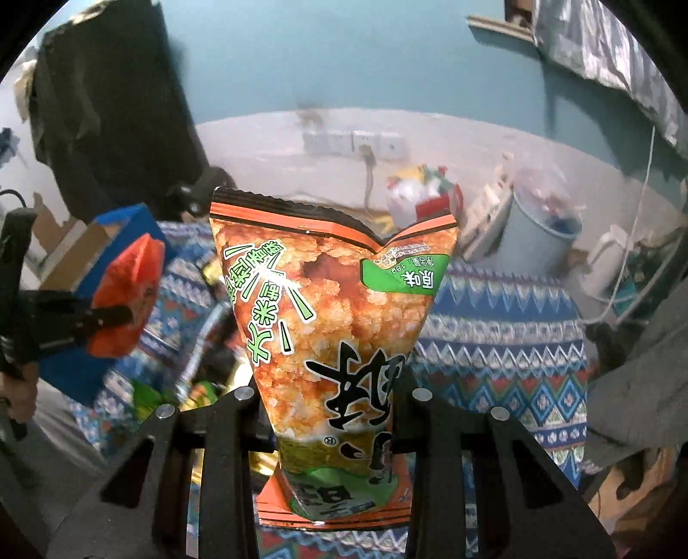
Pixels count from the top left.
* **farther item, the point at [145, 413] vs the point at [339, 268]:** the point at [145, 413]
* **distance from camera to the point at [448, 295]:** 0.293 metres
* **the point at [304, 468] camera depth:** 0.068 metres
